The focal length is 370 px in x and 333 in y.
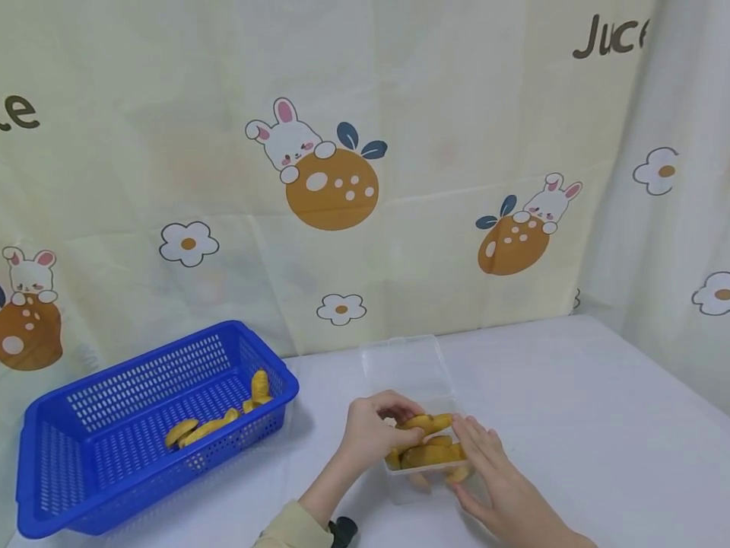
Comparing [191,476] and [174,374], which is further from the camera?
[174,374]

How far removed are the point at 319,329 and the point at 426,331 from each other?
0.712ft

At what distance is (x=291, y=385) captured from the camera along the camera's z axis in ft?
1.803

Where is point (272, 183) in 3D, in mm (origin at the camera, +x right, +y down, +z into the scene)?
(-131, -142, 521)

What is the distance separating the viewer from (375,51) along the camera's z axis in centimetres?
45.1

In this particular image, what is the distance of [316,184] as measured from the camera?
526 millimetres

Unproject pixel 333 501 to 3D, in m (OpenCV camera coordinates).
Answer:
(-0.034, 0.269, 0.395)

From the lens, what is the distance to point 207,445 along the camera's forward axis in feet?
1.577

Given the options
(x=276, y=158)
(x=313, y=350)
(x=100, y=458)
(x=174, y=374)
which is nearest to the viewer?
(x=276, y=158)

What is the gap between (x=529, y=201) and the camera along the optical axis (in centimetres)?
63.0

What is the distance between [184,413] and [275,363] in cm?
20.2

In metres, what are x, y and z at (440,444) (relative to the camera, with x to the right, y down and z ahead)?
(0.098, 0.249, 0.499)

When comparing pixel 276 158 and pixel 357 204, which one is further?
pixel 357 204

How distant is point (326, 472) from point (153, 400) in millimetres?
411

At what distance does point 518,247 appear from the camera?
67.7 cm

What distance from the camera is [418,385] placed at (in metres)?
0.643

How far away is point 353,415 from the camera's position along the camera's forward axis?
45.1 cm

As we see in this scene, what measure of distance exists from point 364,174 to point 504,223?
0.267 metres

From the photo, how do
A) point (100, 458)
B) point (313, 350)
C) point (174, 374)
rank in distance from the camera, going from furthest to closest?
point (313, 350) > point (174, 374) > point (100, 458)

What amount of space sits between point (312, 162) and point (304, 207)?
7.4 centimetres

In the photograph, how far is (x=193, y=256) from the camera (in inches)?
23.29

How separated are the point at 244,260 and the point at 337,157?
24.3cm

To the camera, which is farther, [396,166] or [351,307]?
[351,307]
